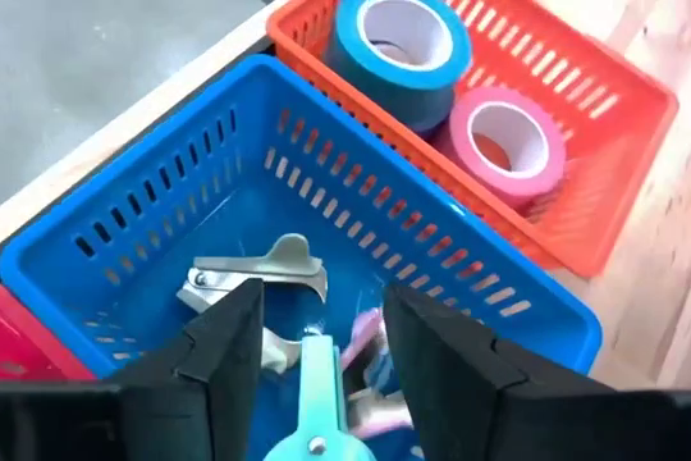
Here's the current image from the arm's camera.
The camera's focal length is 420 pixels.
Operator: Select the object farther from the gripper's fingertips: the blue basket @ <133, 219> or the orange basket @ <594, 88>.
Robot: the orange basket
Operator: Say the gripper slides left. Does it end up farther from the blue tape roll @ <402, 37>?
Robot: yes
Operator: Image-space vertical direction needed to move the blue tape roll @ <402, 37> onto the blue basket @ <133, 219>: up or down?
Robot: down
